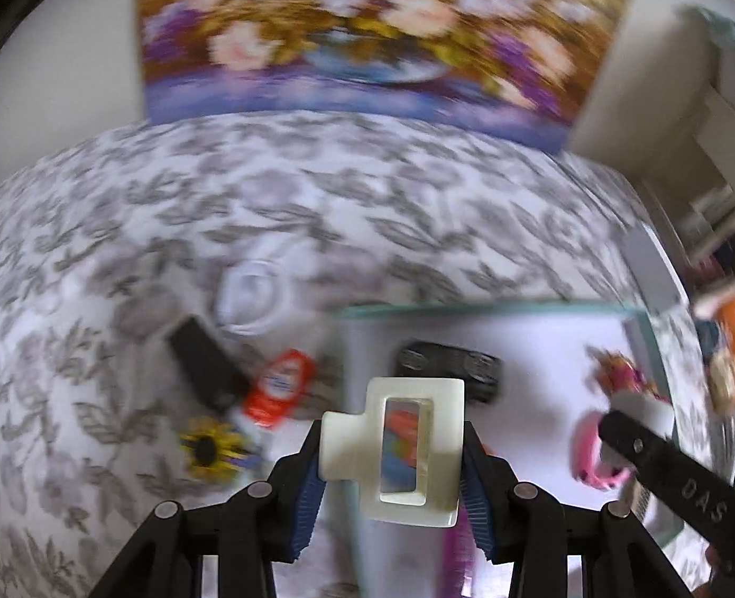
depth at the point at (177, 338):
171 mm
distance from camera to the point at (412, 301):
240 mm
the point at (222, 162) camera range:
299 mm
range to the point at (662, 387):
203 mm
